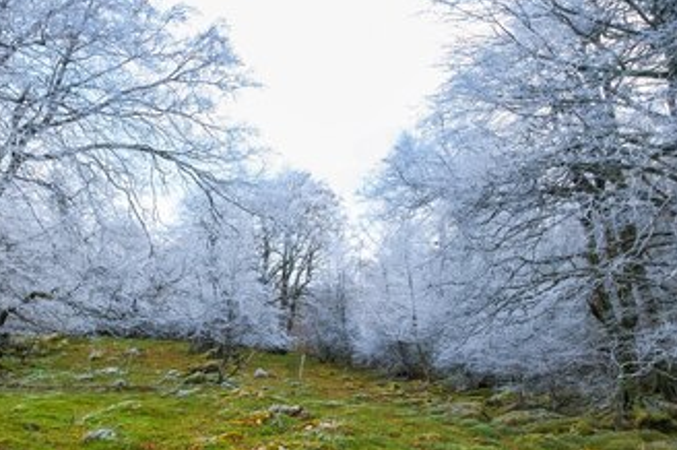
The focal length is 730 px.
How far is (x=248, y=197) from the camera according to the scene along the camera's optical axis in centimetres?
1387

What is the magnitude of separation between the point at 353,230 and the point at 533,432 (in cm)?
3593

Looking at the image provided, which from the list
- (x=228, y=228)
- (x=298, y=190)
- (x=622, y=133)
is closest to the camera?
(x=622, y=133)

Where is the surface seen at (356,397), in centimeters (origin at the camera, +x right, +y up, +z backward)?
(52, -608, -2656)

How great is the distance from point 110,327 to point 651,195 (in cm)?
1030

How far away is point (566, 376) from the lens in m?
24.4

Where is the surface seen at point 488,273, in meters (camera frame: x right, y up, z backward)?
(2.52, -0.81, -13.12)

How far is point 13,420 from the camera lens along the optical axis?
34.6ft

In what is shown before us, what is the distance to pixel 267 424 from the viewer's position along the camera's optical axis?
498 inches

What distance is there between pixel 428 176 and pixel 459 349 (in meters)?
5.92

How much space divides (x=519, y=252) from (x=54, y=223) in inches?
330

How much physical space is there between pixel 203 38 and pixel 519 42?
578 cm

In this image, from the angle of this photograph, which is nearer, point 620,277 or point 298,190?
point 620,277

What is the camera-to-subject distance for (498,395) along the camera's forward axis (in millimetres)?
27314

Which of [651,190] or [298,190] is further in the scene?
[298,190]

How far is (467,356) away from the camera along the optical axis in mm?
23031

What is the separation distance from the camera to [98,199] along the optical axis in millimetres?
13165

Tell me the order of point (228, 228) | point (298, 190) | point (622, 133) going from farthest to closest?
1. point (298, 190)
2. point (228, 228)
3. point (622, 133)

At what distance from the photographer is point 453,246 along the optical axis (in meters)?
13.3

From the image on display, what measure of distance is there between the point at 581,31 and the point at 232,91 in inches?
242

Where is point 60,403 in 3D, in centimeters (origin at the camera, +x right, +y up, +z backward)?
(-507, -326, -1295)

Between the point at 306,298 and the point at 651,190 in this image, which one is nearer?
the point at 651,190

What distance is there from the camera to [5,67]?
477 inches
